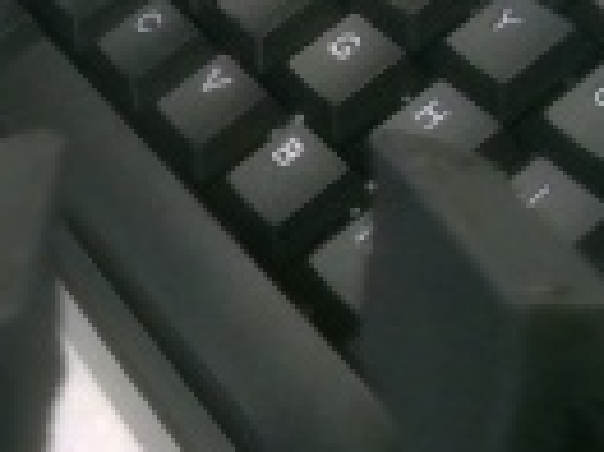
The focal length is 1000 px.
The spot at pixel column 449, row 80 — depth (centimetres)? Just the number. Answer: 15.6
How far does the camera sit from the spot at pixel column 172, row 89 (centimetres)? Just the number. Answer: 16.0
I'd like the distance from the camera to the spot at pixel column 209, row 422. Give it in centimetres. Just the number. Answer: 13.7
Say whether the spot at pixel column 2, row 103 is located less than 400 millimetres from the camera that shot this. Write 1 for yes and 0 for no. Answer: 1
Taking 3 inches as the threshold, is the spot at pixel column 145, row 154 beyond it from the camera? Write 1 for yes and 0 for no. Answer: 1
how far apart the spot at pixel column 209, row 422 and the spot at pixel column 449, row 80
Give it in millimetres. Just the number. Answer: 62
